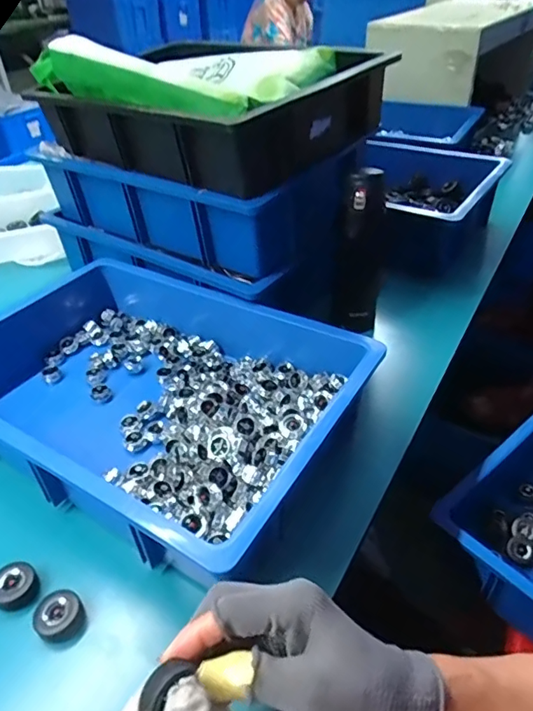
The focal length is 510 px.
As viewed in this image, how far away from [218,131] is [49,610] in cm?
45.8

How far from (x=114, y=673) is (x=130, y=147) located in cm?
55.4

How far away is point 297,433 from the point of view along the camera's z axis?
0.501m

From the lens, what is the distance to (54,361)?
684 millimetres

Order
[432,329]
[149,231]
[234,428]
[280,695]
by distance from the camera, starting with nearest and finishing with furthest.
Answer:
[280,695] < [234,428] < [149,231] < [432,329]

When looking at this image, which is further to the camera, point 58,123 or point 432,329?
point 432,329

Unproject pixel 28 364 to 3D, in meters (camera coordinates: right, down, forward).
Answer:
(-0.314, 0.012, 0.673)

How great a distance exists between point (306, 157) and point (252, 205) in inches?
4.17

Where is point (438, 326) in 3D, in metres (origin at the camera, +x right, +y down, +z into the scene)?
(0.284, -0.048, 0.839)

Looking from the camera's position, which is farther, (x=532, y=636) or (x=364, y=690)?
(x=532, y=636)

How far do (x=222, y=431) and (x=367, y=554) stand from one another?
76.2 cm

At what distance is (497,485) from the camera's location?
31.78 inches

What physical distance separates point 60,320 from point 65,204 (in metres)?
0.207

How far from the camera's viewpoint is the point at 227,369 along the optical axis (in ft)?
2.097

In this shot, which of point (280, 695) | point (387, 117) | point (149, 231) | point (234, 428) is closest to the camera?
point (280, 695)

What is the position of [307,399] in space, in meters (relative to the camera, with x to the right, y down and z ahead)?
(0.046, 0.050, 0.572)

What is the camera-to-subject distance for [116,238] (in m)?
0.734

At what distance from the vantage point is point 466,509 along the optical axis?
2.386 feet

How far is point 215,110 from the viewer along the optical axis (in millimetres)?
526

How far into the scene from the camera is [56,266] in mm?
914

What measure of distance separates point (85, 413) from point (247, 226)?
0.294 meters

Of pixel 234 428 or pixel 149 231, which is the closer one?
pixel 234 428

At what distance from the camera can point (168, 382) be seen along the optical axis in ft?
2.081
